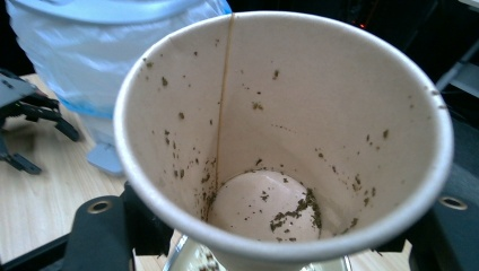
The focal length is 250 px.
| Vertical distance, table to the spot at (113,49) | 22.1 cm |
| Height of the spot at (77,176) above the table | 0.0 cm |
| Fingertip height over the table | 25.4 cm |
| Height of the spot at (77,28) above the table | 23.6 cm |
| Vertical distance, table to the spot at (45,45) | 21.3 cm |
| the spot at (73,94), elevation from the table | 15.6 cm |
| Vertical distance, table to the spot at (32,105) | 7.0 cm |
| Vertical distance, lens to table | 33.7 cm |
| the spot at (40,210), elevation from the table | 0.0 cm |
